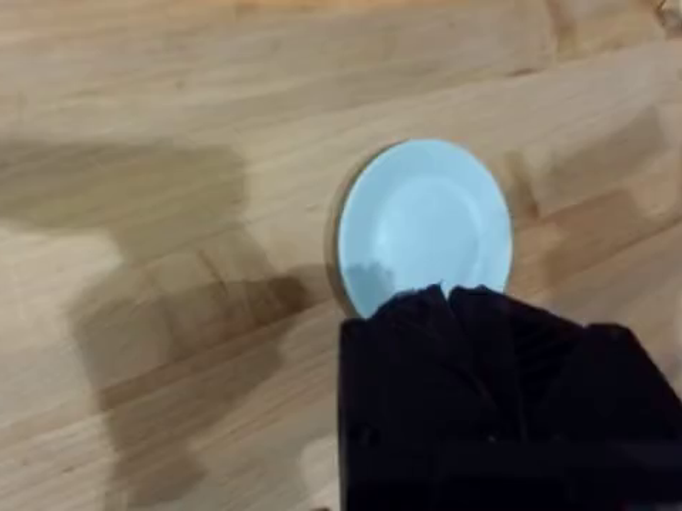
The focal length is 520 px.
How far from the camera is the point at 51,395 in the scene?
0.674ft

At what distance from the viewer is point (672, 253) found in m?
0.40

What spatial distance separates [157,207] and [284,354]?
0.09 m

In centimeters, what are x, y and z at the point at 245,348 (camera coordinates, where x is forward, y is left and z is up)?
(24.4, 4.6, -4.4)

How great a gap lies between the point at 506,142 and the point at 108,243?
0.763 ft

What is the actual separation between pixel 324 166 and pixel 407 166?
0.152 feet

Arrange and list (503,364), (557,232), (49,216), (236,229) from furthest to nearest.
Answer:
1. (557,232)
2. (236,229)
3. (49,216)
4. (503,364)

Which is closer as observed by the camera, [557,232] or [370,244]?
[370,244]

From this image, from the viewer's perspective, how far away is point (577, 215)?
0.35m

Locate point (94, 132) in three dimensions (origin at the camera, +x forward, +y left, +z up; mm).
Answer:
(212, 102, 51)

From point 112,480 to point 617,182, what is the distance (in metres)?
0.36

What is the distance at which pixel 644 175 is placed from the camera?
0.38 metres

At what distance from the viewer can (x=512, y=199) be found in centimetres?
32.2

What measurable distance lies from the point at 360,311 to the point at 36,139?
0.16 m

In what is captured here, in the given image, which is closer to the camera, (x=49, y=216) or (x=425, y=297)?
(x=425, y=297)

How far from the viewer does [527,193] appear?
328mm

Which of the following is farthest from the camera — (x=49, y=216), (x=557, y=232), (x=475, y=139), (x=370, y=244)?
(x=557, y=232)

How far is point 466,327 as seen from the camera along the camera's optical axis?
16.9 centimetres

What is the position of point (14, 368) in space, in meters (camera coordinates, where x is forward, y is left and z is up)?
(0.199, 0.128, -0.044)

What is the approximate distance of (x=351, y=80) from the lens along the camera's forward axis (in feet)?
0.88

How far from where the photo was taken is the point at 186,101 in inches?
9.03

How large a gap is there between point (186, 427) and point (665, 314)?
36.0 cm

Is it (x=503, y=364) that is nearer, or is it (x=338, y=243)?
(x=503, y=364)
